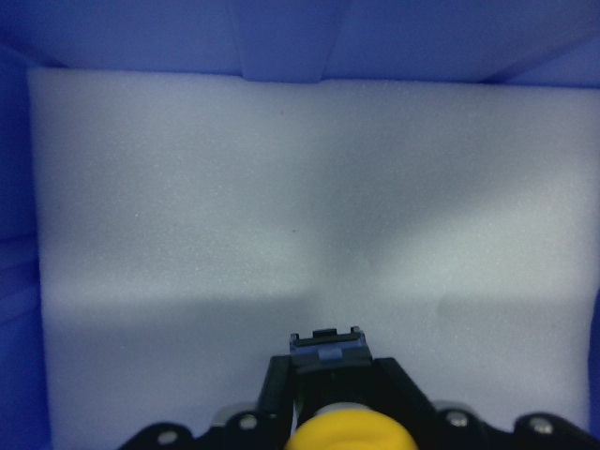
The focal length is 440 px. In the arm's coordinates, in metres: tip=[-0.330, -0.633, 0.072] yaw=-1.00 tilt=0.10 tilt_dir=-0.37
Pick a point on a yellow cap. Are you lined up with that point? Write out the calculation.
Yellow cap: pixel (347, 428)
Spot straight below the gripper: (320, 343)
Gap right in the picture ≈ -0.004 m
Gap up in the picture ≈ 0.009 m (measured in the arm's xy plane; from this camera angle, the point appears below the landing spot)
Picture right, in the arm's axes = (cos(yaw), sin(yaw)) = (cos(-1.00), sin(-1.00)) = (0.540, -0.841)
Picture up, in the arm's axes = (-sin(yaw), cos(yaw)) = (0.841, 0.540)
Move = gap right · picture right + gap up · picture up = -0.004 · (0.540, -0.841) + 0.009 · (0.841, 0.540) = (0.005, 0.008) m
New position = tip + move = (-0.330, -0.633) + (0.005, 0.008) = (-0.325, -0.625) m
Length of the move = √(0.005² + 0.008²) = 0.009 m
Lined up (within 0.02 m)? 0.009 < 0.02, so yes
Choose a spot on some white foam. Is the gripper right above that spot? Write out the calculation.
White foam: pixel (223, 215)
Spot straight below the gripper: (320, 343)
Gap right in the picture ≈ -0.043 m
Gap up in the picture ≈ 0.061 m
Picture right, in the arm's axes = (cos(yaw), sin(yaw)) = (cos(-1.00), sin(-1.00)) = (0.540, -0.841)
Picture up, in the arm's axes = (-sin(yaw), cos(yaw)) = (0.841, 0.540)
Move = gap right · picture right + gap up · picture up = -0.043 · (0.540, -0.841) + 0.061 · (0.841, 0.540) = (0.028, 0.069) m
New position = tip + move = (-0.330, -0.633) + (0.028, 0.069) = (-0.302, -0.564) m
Length of the move = √(0.028² + 0.069²) = 0.074 m
Lined up (within 0.02 m)? 0.074 ≥ 0.02, so no
